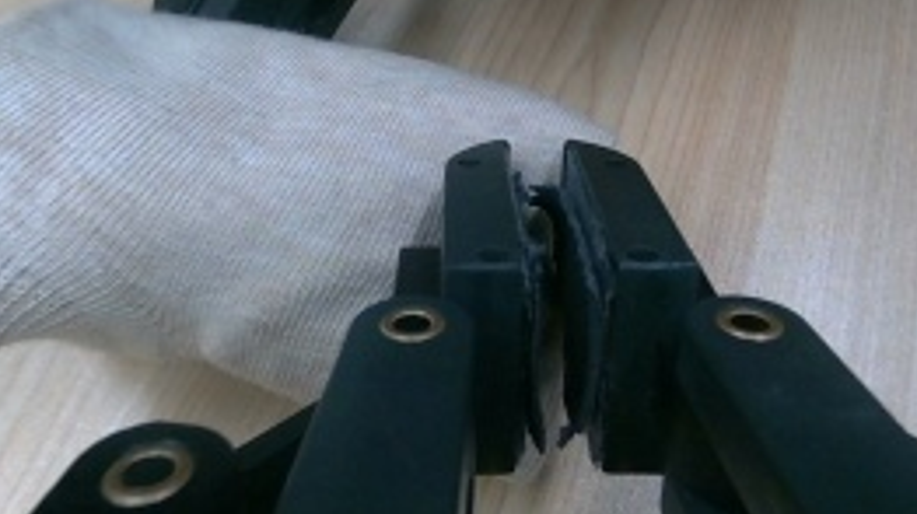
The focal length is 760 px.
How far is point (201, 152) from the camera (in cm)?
9.8
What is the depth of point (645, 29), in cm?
15.9
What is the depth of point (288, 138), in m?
0.10
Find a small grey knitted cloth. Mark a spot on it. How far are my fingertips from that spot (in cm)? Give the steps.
Where the fingertips would meet: pixel (551, 234), depth ≈ 11.2 cm
Small grey knitted cloth: pixel (155, 176), depth ≈ 9.6 cm
Forward = object depth - fingertip depth = 9.6 - 11.2 = -1.6 cm
Right of the fingertips ≈ -5.1 cm
Down from the fingertips ≈ -0.8 cm
Straight-line distance = √(forward² + right² + down²) = √((-1.6)² + (-5.1)² + (-0.8)²) = 5.4 cm
